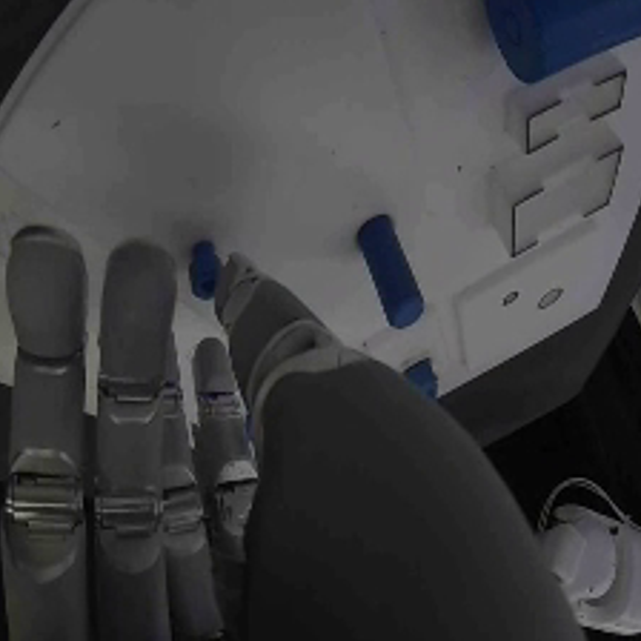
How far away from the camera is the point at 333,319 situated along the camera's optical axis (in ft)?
0.682

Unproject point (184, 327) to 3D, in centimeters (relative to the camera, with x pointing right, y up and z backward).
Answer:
(-6.5, -0.1, -17.8)

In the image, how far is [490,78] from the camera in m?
0.140

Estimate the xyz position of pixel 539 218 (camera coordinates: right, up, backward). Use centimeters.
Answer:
(11.2, 4.6, -18.3)

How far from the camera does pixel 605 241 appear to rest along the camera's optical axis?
0.258 metres

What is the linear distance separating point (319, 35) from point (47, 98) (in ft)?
0.242

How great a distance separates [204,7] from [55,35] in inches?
1.65

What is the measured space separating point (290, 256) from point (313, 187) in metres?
0.029

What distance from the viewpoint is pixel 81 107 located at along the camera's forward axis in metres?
0.088

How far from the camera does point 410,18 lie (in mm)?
116

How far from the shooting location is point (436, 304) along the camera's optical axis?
24.6cm

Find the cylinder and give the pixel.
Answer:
(579,4)

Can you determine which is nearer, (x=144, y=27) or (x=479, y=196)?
(x=144, y=27)

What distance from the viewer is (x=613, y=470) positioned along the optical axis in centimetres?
116.6

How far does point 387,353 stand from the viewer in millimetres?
267

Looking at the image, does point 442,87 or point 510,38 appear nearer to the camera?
point 510,38

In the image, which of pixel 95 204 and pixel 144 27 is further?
pixel 95 204

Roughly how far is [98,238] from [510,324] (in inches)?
11.57
